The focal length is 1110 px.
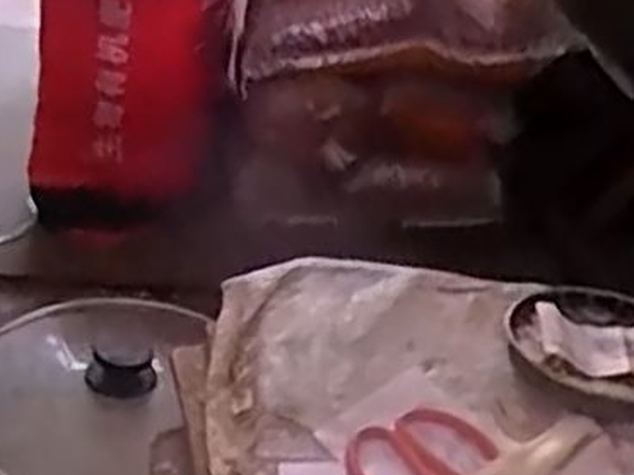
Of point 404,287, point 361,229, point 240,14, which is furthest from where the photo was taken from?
point 361,229

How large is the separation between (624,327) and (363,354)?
200 mm

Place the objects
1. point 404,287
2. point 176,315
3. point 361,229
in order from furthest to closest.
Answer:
1. point 361,229
2. point 176,315
3. point 404,287

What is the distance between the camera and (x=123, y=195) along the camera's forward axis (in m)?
1.668

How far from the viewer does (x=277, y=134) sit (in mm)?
1594

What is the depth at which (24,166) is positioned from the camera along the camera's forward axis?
1.701m

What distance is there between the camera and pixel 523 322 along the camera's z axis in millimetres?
853

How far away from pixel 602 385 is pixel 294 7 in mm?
834

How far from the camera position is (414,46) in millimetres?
1533

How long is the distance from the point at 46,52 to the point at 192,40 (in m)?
0.258

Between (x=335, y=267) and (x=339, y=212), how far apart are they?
77.3 centimetres

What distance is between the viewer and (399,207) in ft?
5.437

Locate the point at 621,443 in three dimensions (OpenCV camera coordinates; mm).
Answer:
(201, 137, 777)

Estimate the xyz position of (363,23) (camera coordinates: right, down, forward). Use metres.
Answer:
(0.060, -0.289, 1.511)

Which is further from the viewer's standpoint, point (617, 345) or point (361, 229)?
point (361, 229)

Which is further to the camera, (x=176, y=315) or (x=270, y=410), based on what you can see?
(x=176, y=315)

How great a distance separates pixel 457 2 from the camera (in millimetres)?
1495

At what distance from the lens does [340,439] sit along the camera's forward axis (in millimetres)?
739

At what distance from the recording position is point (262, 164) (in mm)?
1621

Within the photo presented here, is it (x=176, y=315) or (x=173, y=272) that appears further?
(x=173, y=272)

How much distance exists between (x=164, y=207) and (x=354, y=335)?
2.915 feet

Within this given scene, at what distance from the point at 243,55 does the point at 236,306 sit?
0.742m

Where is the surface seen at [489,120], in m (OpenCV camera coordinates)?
(0.239, -0.165, 1.601)
